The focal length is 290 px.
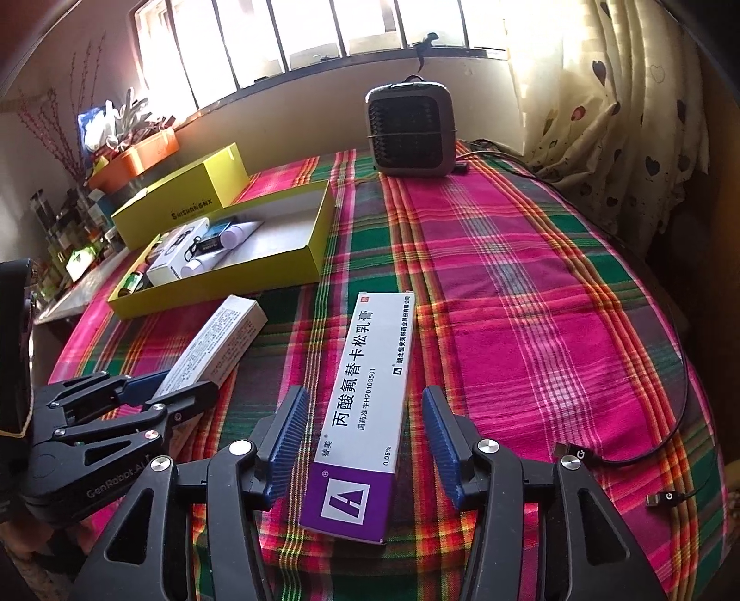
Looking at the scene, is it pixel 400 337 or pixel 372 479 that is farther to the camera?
pixel 400 337

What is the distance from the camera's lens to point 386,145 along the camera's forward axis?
32.5 centimetres

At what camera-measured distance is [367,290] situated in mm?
210

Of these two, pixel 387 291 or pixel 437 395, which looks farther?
pixel 387 291

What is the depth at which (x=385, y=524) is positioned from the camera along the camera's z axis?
0.292ft

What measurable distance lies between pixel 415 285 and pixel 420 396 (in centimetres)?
8.8

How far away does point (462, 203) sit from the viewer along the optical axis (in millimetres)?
281

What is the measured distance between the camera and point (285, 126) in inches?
21.98

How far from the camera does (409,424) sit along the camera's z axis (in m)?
0.14

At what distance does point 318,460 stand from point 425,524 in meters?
0.06

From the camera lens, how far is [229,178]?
421mm

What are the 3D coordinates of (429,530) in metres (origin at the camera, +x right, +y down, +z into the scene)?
(0.027, 0.093, 0.099)

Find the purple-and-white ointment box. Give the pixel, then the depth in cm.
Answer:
(366, 402), 12.6 cm

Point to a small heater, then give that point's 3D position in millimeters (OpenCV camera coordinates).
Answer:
[410, 132], at (52, -231, 300)

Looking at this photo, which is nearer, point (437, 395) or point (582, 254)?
point (437, 395)

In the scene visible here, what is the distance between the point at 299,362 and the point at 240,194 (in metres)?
0.42

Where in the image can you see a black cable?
[650,455]

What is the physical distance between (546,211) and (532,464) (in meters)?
0.28

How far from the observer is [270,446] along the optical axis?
7.8 cm

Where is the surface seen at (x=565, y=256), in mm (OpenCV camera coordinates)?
(169, -52, 198)
